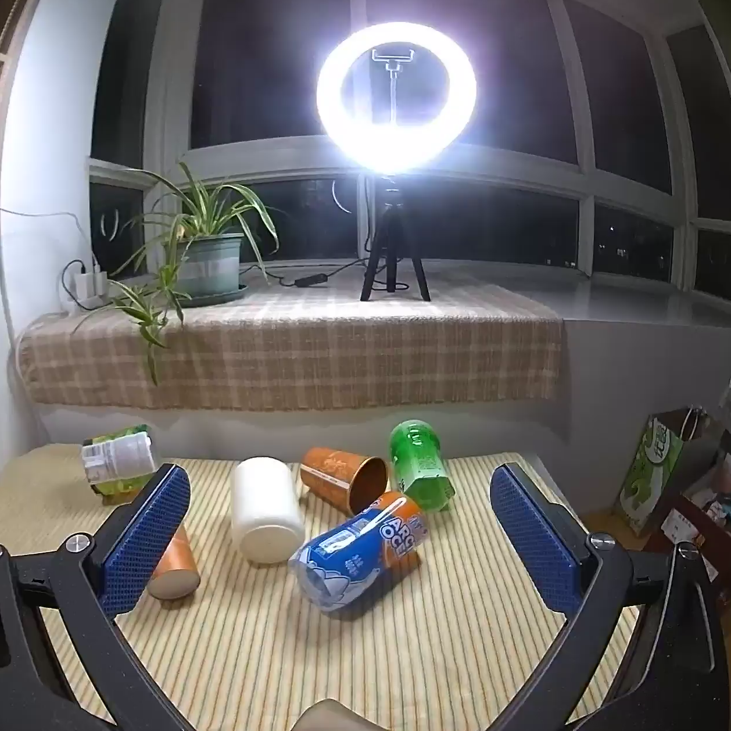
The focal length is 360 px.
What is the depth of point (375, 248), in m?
0.528
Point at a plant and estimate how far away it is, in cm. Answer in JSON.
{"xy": [210, 210], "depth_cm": 55.7}
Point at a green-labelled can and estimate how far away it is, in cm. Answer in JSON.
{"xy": [420, 475], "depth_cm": 36.4}
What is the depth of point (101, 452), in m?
0.361
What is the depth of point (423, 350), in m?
0.472
